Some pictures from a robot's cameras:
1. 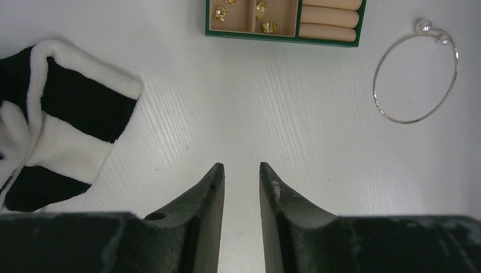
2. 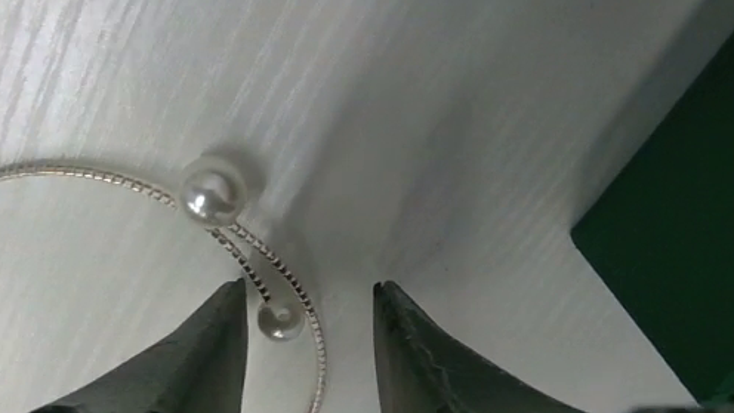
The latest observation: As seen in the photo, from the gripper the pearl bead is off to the left.
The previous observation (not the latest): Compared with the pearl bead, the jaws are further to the left in the image.
